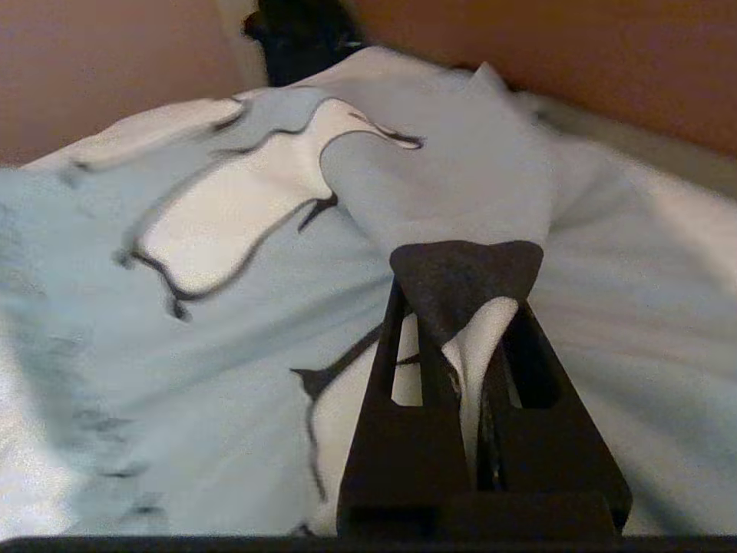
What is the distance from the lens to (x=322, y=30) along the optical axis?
4.856ft

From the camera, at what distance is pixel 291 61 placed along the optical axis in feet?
5.023

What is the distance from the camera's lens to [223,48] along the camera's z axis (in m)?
1.869

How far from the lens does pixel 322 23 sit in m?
1.479
